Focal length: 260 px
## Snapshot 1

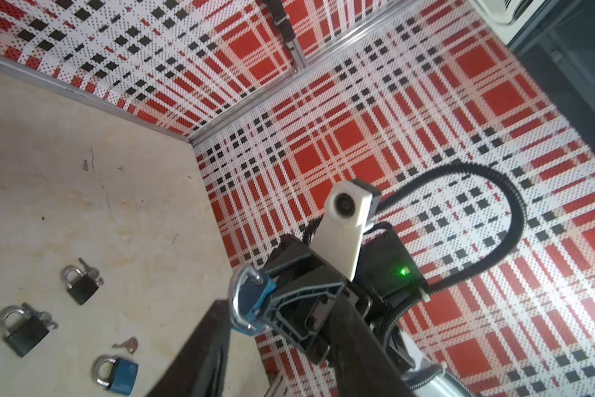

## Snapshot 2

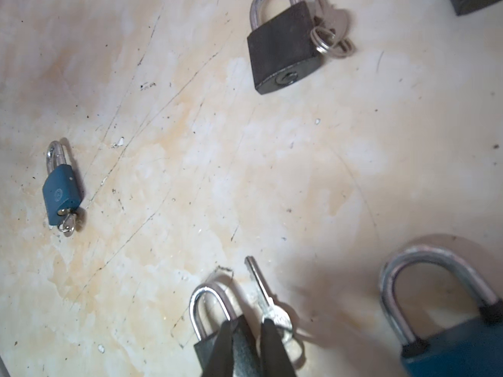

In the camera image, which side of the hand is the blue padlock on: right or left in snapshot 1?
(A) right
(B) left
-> B
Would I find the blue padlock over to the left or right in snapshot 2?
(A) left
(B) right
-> A
